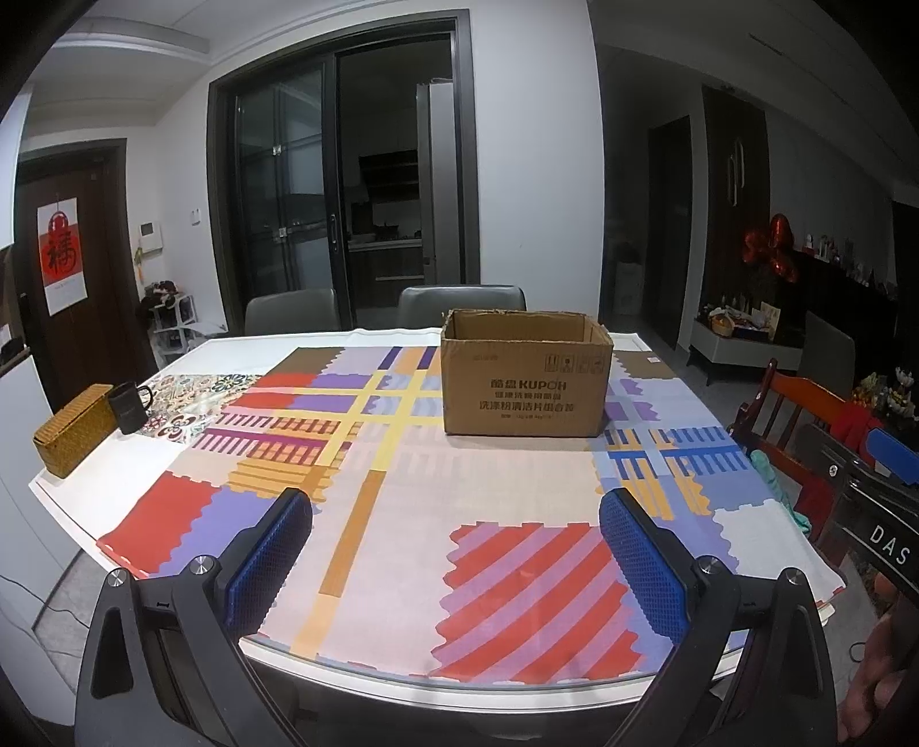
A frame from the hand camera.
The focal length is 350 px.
- Give your best guess for how wide the cardboard box near (518,372) is.
(a) 0.121 m
(b) 0.227 m
(c) 0.065 m
(d) 0.035 m
- (b)
- Depth of the cardboard box near (518,372) from the viewer?
(a) 0.220 m
(b) 0.959 m
(c) 0.460 m
(d) 2.002 m
- (c)
